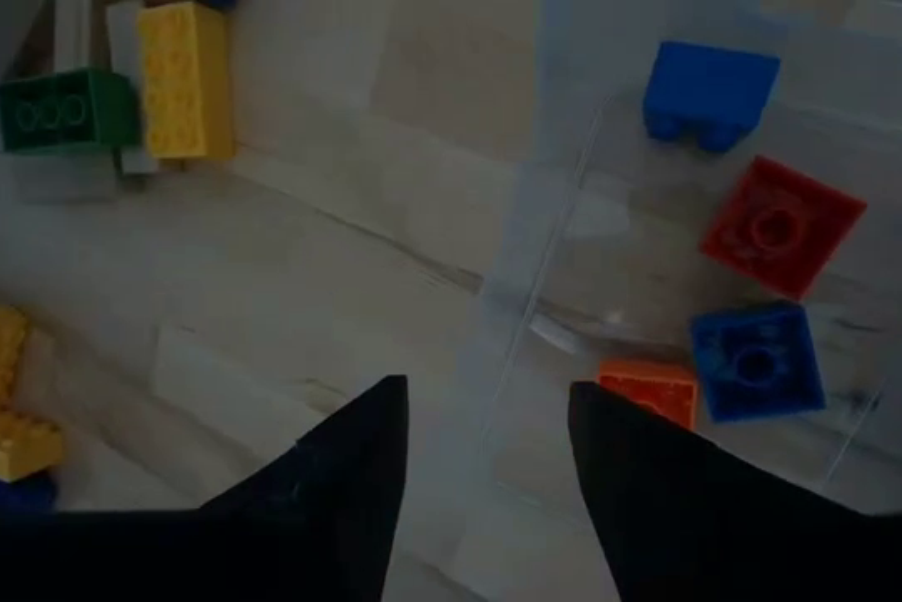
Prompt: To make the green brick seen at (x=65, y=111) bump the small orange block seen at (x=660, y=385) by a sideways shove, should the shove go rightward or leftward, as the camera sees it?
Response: rightward

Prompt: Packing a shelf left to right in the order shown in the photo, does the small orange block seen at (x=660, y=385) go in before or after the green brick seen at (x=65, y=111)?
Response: after

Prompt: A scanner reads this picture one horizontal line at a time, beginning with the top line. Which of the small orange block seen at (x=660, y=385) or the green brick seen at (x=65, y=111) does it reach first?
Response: the green brick

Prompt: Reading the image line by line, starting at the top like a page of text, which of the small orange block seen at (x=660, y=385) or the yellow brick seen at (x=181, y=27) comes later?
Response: the small orange block

